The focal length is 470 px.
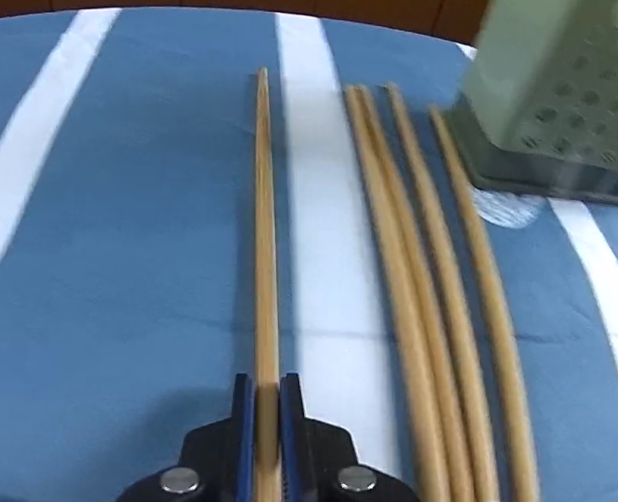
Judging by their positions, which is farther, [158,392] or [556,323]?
[556,323]

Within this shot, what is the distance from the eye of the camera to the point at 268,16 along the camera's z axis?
0.908ft

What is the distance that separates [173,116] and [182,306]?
10.0cm

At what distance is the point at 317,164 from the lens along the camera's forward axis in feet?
0.633

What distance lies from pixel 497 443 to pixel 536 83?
0.135m

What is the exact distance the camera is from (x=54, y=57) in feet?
0.719

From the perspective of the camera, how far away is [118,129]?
18.8 centimetres

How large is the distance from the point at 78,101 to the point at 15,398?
5.78 inches

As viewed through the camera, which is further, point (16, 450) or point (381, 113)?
point (381, 113)

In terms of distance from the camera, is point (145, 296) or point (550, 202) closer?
point (145, 296)

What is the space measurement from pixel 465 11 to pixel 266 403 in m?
1.482

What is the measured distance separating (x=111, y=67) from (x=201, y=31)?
6.3 centimetres

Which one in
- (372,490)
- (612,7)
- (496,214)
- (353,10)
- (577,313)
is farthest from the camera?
(353,10)

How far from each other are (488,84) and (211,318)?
15.6 cm

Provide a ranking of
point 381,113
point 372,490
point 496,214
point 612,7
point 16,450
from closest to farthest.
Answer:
point 372,490 → point 16,450 → point 612,7 → point 496,214 → point 381,113

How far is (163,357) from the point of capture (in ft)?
0.426

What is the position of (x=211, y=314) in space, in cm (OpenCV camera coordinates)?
(-3.0, 2.0, 14.2)

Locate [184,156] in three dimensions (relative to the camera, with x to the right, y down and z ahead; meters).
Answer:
(-0.050, -0.039, 0.183)

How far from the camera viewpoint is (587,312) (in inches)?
6.79

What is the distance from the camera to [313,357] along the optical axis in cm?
13.9

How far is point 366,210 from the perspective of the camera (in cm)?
18.2

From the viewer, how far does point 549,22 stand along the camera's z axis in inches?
5.68

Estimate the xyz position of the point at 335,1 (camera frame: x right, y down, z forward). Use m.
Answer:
(0.090, -0.724, 1.213)
